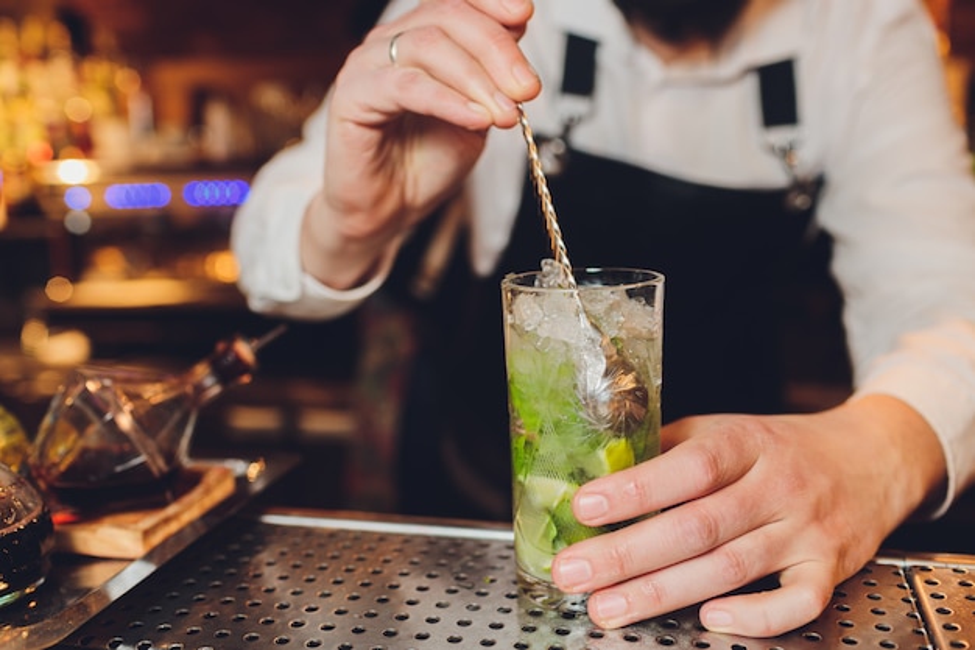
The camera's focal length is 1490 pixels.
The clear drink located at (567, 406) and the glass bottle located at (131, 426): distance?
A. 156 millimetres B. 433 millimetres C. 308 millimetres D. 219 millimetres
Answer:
D
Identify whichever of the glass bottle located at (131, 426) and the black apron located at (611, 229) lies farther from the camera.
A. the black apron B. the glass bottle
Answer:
A
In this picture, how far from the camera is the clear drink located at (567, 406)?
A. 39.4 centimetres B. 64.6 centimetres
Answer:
B
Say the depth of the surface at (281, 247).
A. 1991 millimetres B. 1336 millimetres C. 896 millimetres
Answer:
C
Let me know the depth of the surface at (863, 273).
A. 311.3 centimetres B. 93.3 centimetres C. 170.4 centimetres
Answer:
B
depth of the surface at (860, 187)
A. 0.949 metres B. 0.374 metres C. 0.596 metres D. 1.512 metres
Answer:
A
